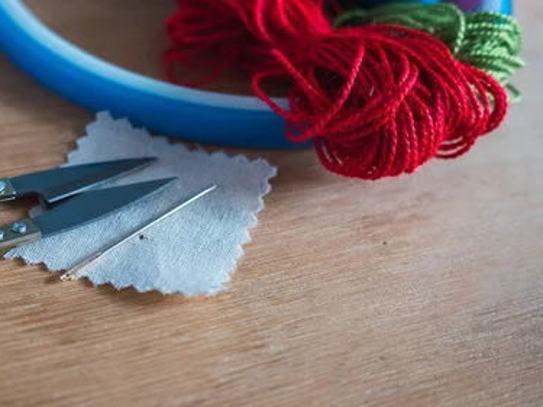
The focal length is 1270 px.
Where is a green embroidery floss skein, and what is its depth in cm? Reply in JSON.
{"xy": [456, 34], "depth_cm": 32.8}
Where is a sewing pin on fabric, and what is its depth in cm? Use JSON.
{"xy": [131, 236], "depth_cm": 30.6}
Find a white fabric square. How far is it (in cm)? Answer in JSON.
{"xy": [174, 238], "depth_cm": 30.8}
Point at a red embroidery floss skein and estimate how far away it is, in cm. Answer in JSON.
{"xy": [332, 68], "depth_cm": 31.1}
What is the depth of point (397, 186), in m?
0.328
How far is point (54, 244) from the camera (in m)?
0.304
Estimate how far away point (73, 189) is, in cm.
31.2
